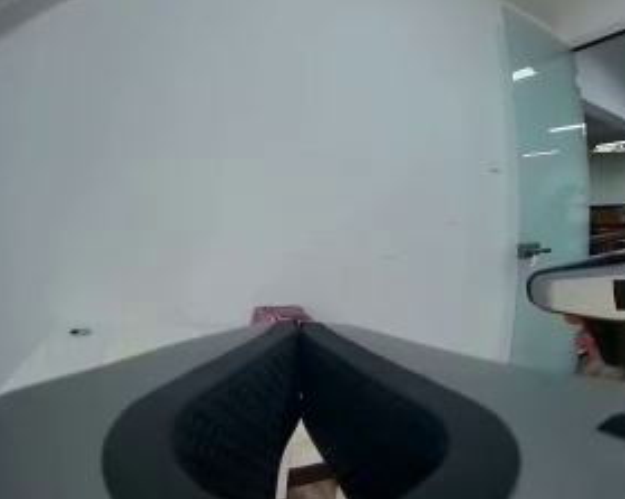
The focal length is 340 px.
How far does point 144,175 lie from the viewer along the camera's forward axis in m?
1.04

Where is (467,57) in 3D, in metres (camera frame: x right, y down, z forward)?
(0.850, -0.989, 1.516)

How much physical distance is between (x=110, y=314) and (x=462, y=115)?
5.777ft

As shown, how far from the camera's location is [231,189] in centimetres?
116.0

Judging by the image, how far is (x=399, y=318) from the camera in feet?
4.97

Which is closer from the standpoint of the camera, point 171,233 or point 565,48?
point 171,233

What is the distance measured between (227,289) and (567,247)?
2087 millimetres

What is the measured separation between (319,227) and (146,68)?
34.18 inches

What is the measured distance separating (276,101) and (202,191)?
0.44m

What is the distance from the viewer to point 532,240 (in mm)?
1805

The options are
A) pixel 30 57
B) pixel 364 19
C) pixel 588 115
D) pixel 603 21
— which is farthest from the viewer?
pixel 588 115

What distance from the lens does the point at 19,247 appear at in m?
0.92

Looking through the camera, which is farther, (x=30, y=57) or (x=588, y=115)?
(x=588, y=115)

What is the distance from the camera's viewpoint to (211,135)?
1.10m

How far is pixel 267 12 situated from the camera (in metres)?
1.10

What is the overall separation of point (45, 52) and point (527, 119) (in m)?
2.39

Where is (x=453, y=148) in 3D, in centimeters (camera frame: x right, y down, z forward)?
(69.6, -46.7, 152.9)

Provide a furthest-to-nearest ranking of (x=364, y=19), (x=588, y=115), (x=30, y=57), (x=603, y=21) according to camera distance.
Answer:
(x=588, y=115)
(x=603, y=21)
(x=364, y=19)
(x=30, y=57)

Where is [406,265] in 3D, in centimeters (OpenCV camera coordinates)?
(41.2, 7.7, 149.3)

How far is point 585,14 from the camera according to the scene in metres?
1.72

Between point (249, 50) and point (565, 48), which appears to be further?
point (565, 48)

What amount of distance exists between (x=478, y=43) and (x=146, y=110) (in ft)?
5.73

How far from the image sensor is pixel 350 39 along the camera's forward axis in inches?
49.14
